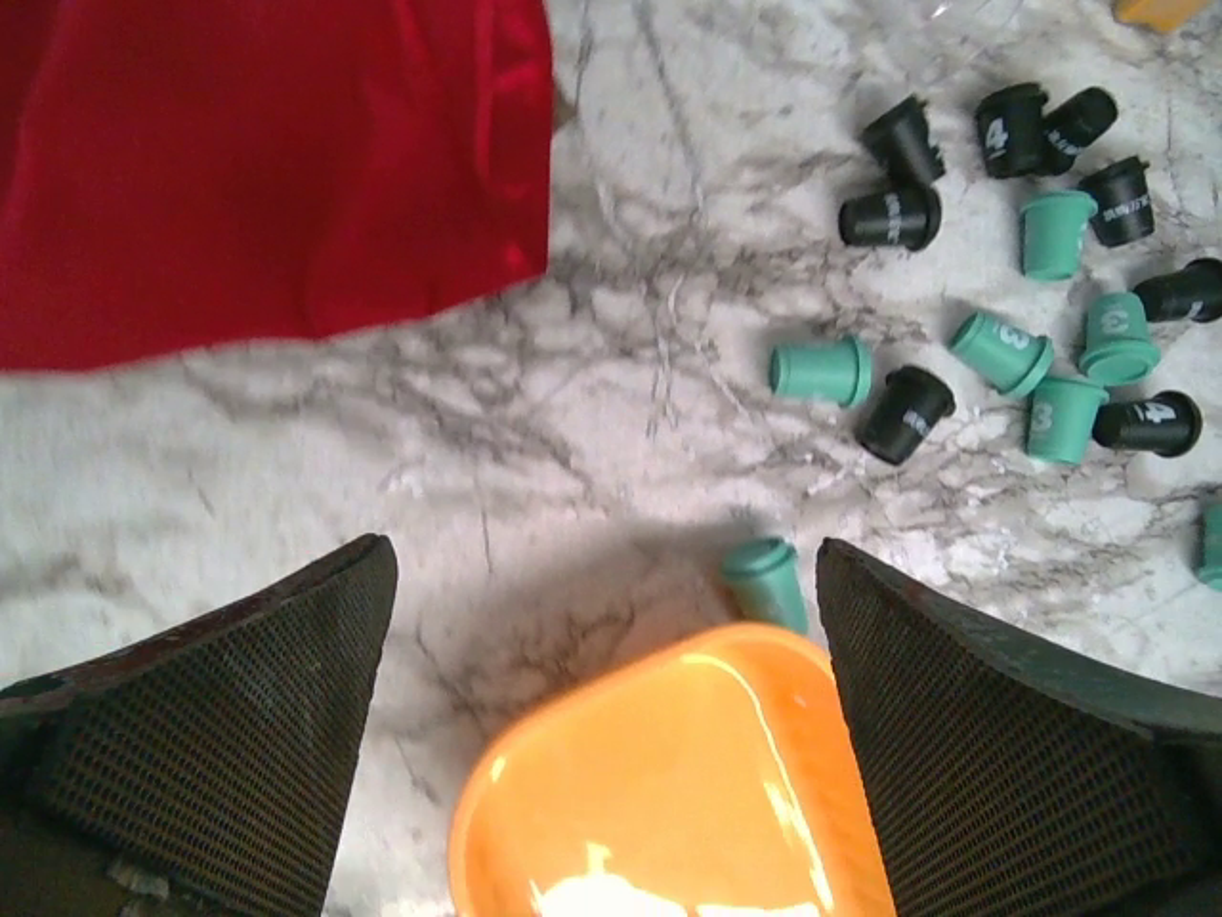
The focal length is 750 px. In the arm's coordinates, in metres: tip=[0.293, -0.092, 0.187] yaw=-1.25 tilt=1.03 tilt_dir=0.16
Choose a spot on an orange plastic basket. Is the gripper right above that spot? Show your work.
Orange plastic basket: at (690, 784)
Where the gripper would land: (488, 558)
Error right in the image ≈ 0.090 m
Error up in the image ≈ -0.100 m
Image right, in the arm's axes = (cos(yaw), sin(yaw)) = (cos(-1.25), sin(-1.25)) = (0.315, -0.949)
Image up, in the arm's axes = (-sin(yaw), cos(yaw)) = (0.949, 0.315)
Move = error right × image right + error up × image up = 0.090 × (0.315, -0.949) + (-0.100) × (0.949, 0.315) = (-0.067, -0.117) m
New position = tip + move = (0.293, -0.092) + (-0.067, -0.117) = (0.226, -0.209) m
Length of the move = √((-0.067)² + (-0.117)²) = 0.135 m
Lined up (within 0.02 m)? 0.135 ≥ 0.02, so no
